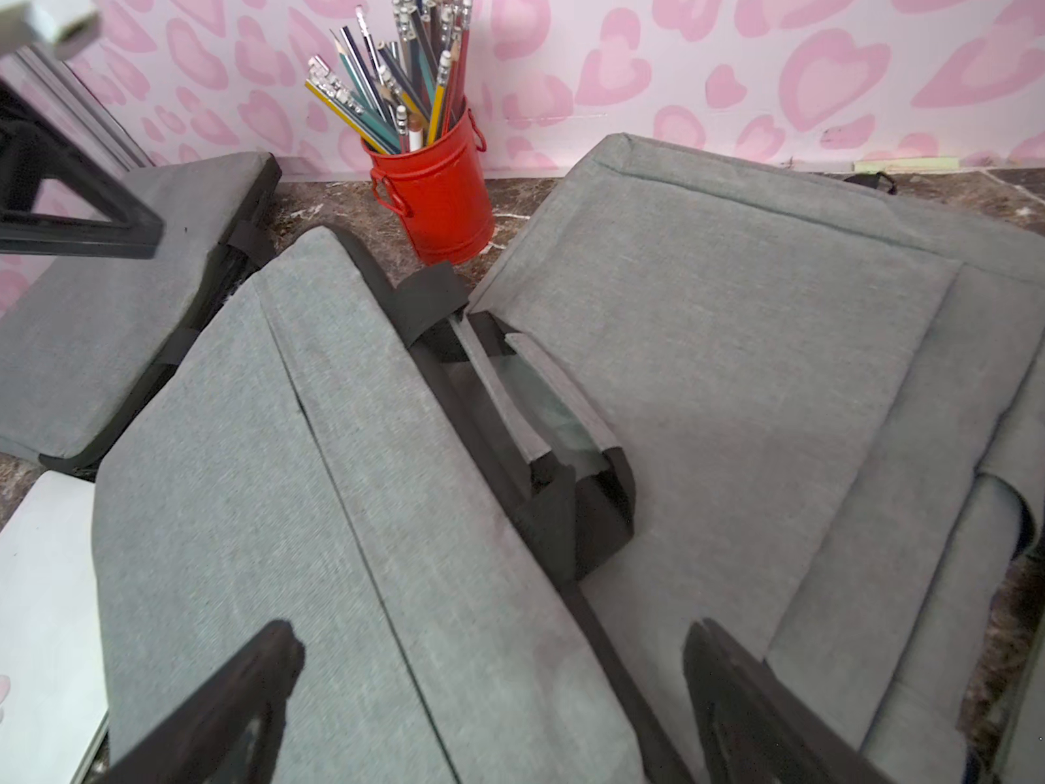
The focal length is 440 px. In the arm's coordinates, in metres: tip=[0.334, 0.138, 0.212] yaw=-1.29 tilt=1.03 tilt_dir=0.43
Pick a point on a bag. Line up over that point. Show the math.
Bag: pixel (283, 507)
Going straight down, the gripper lands at: (547, 661)
Gap right in the image ~ -0.138 m
Gap up in the image ~ 0.067 m
Image right, in the arm's axes = (cos(yaw), sin(yaw)) = (cos(-1.29), sin(-1.29)) = (0.277, -0.961)
Image up, in the arm's axes = (-sin(yaw), cos(yaw)) = (0.961, 0.277)
Move = gap right * image right + gap up * image up = -0.138 * (0.277, -0.961) + 0.067 * (0.961, 0.277) = (0.026, 0.151) m
Target = tip + move = (0.334, 0.138) + (0.026, 0.151) = (0.360, 0.289) m
Distance to move = sqrt(0.026**2 + 0.151**2) = 0.153 m
Lined up before the move (within 0.02 m)? 0.153 >= 0.02, so no
